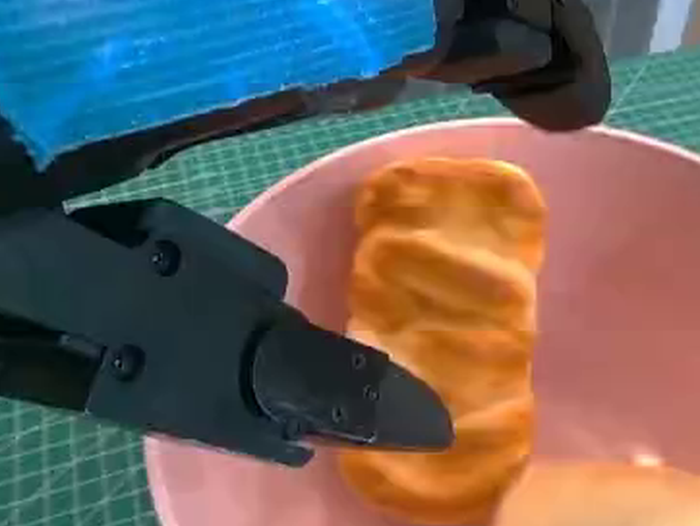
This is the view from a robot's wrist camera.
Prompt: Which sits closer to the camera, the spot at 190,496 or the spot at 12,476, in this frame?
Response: the spot at 190,496

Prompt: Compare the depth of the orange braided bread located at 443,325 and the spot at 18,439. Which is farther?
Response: the spot at 18,439

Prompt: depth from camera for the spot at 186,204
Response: 39.1 centimeters

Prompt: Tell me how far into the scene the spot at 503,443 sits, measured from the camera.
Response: 19.8 centimeters

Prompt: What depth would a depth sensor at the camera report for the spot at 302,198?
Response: 22.5 centimeters

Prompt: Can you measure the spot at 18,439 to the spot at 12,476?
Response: 1.6 centimeters

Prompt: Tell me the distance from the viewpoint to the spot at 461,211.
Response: 20.7 centimeters

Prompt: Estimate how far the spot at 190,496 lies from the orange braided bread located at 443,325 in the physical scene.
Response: 7.5 centimeters

